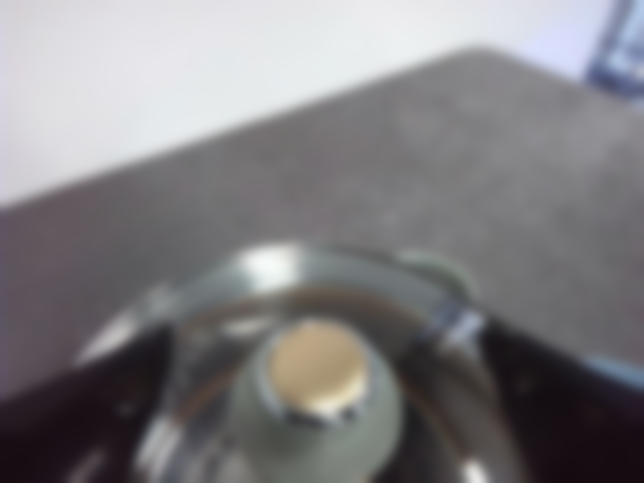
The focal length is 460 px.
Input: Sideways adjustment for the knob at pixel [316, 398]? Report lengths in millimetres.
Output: left: 5
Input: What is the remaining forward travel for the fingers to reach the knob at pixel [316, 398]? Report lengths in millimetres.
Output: 28
